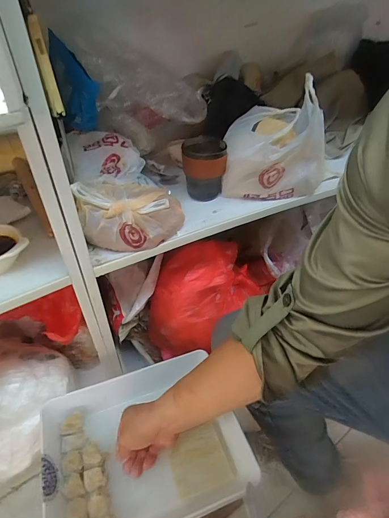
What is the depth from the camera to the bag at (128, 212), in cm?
58.2
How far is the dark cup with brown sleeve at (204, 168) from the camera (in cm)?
67.3
